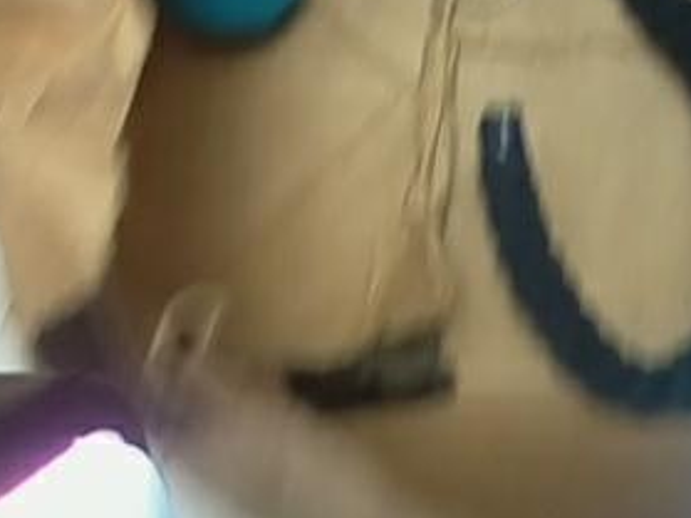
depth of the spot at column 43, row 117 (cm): 14.0
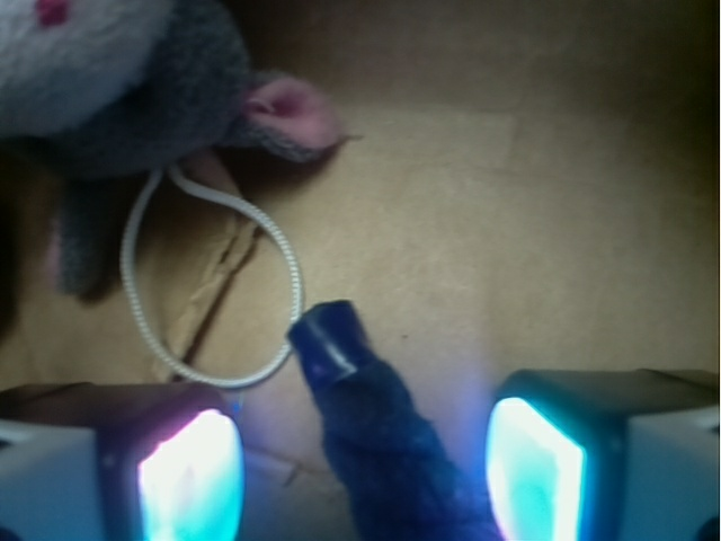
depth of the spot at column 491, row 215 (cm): 7.0
